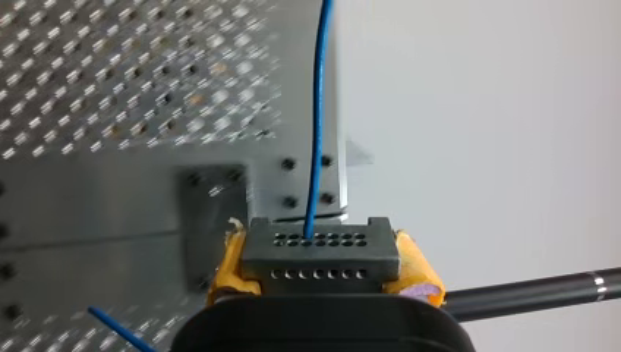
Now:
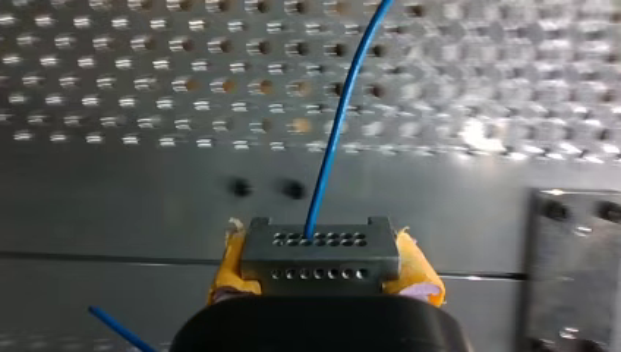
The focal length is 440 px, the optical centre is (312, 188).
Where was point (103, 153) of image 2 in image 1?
out of view
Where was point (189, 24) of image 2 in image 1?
out of view
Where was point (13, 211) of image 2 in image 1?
out of view
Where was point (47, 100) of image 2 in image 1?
out of view
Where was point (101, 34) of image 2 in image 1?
out of view
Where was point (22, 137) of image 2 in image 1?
out of view
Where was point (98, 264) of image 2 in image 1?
out of view
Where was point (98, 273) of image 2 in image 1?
out of view
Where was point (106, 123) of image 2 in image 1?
out of view
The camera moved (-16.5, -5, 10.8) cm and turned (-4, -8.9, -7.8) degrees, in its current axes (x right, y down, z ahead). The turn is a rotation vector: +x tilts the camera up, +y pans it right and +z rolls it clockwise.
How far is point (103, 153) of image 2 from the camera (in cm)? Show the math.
In image 1: out of view, so can't triangulate
Depth by eye: about 24.2 cm
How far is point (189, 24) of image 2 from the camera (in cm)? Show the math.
In image 1: out of view, so can't triangulate
Depth by eye: about 22.8 cm
